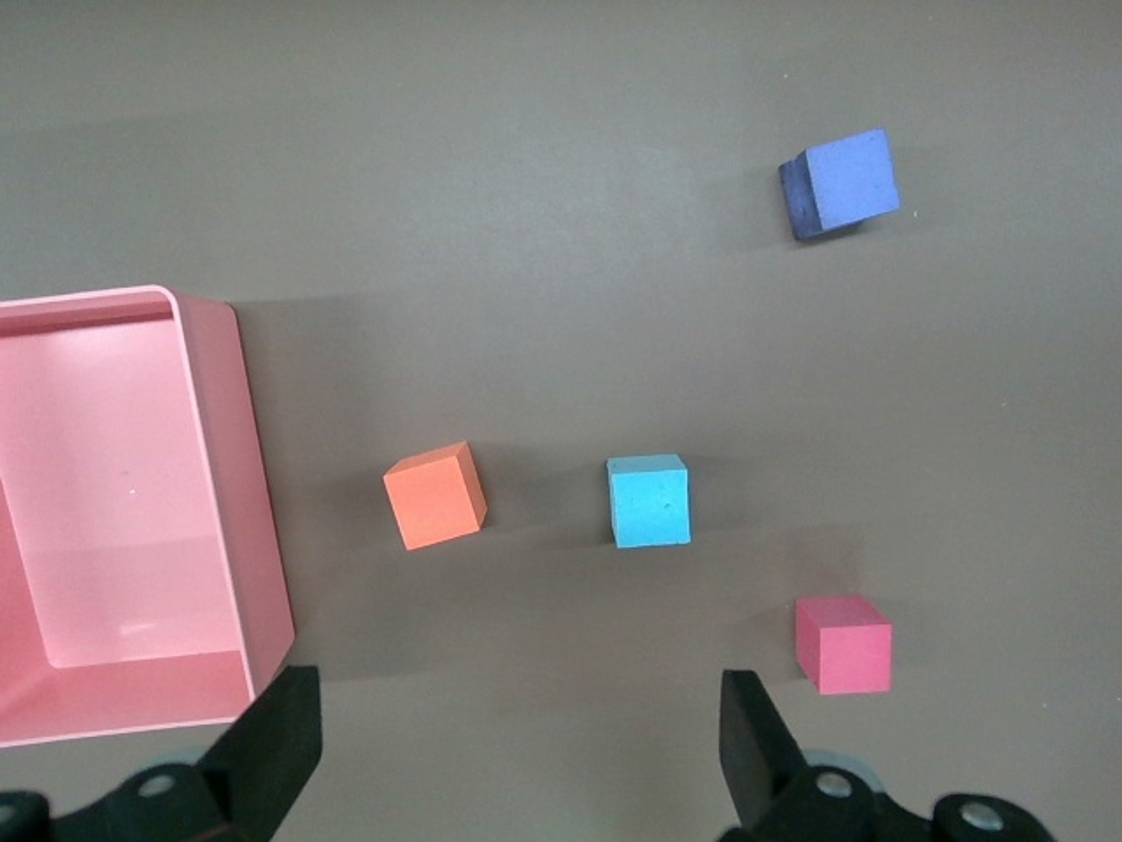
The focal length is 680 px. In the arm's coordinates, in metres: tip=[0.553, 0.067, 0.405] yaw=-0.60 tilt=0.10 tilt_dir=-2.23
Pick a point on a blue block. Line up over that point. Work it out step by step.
Blue block: pixel (838, 185)
Spot straight below the gripper: (557, 411)
Offset right in the image ~ 0.205 m
Offset up in the image ~ 0.171 m
Image right, in the arm's axes = (cos(yaw), sin(yaw)) = (cos(-0.60), sin(-0.60)) = (0.825, -0.565)
Image up, in the arm's axes = (-sin(yaw), cos(yaw)) = (0.565, 0.825)
Move = offset right * image right + offset up * image up = 0.205 * (0.825, -0.565) + 0.171 * (0.565, 0.825) = (0.266, 0.025) m
New position = tip + move = (0.553, 0.067) + (0.266, 0.025) = (0.819, 0.092) m
Length of the move = sqrt(0.266**2 + 0.025**2) = 0.267 m
Lined up before moving (within 0.02 m)? 0.267 >= 0.02, so no
